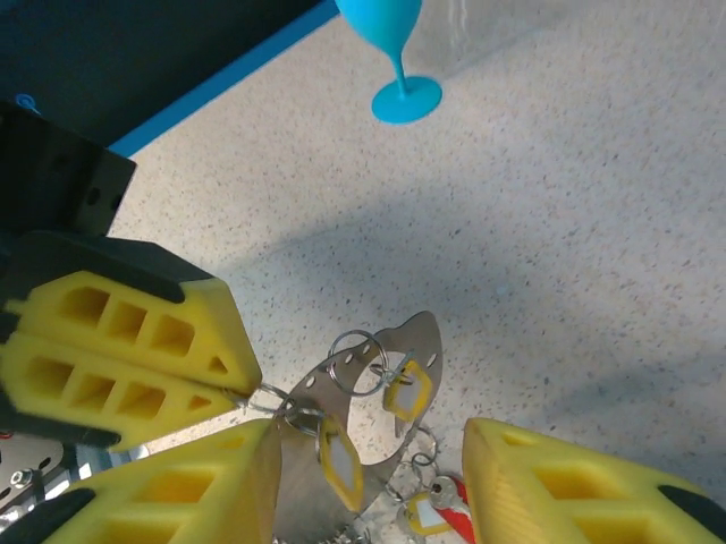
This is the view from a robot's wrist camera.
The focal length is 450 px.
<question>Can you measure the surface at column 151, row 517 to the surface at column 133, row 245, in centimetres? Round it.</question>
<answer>~10 cm.</answer>
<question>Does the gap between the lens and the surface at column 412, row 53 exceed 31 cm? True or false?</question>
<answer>True.</answer>
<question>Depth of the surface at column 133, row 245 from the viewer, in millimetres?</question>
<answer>~133 mm.</answer>
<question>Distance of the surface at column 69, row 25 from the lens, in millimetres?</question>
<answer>~505 mm.</answer>
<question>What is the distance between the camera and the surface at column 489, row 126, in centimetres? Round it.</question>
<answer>~41 cm.</answer>
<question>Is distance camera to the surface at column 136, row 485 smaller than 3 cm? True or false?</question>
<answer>False.</answer>
